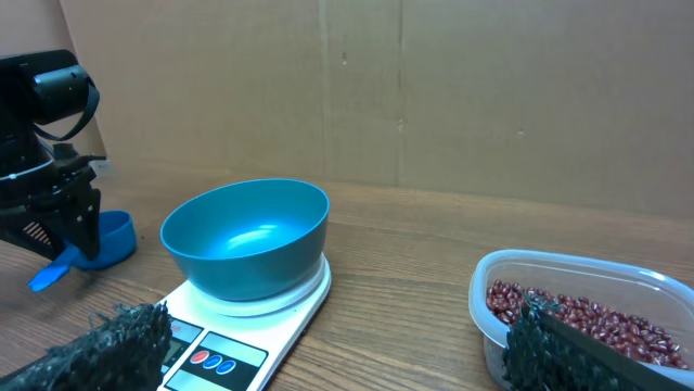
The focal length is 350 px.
Is the gripper's right side, from the camera's view, the side facing the small blue scoop located at <116, 231>? no
For someone standing behind the camera and looking the same way, is the white scale located at <234, 338> to their right or left? left
Scanning sideways across the image, starting from which edge, left or right, would the small blue scoop located at <116, 231> turn up sooner? left
